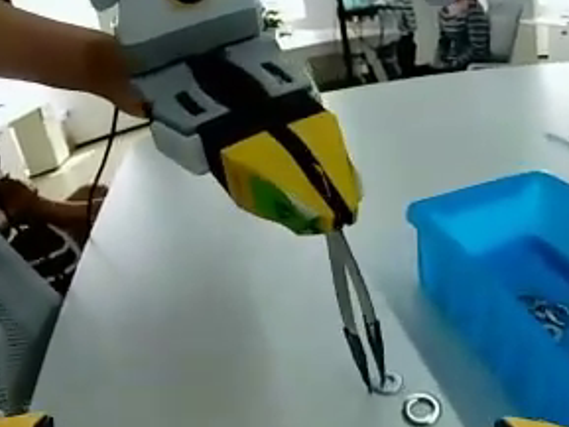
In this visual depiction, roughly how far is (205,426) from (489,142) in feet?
1.441

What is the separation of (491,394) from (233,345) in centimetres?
15.0

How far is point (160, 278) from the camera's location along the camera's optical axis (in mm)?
320

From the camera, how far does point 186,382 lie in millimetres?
217

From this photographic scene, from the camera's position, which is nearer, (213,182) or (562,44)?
(213,182)

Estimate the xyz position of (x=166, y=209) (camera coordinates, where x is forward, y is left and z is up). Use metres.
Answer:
(0.442, 0.129, 0.005)

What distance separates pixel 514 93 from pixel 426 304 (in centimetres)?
59.6

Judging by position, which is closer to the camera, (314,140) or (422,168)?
(314,140)

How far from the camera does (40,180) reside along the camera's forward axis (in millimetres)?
3678

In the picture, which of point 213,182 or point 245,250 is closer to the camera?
point 245,250

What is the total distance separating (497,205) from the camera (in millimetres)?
257

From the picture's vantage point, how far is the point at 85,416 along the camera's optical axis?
200mm

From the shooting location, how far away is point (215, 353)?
23.7cm

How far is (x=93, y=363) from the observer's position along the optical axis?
24.0 cm

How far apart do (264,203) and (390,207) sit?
229 mm

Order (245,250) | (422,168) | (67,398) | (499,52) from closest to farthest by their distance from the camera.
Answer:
(67,398) → (245,250) → (422,168) → (499,52)

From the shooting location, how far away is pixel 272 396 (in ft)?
0.658

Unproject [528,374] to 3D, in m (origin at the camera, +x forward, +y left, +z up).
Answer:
(0.150, -0.108, -0.069)

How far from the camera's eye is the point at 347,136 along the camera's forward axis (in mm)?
555

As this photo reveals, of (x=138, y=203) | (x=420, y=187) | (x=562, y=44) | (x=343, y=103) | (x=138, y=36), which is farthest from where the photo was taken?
(x=562, y=44)

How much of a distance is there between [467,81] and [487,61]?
1519 mm

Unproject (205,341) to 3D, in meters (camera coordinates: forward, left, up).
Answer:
(0.247, 0.049, -0.079)

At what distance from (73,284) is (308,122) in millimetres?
278
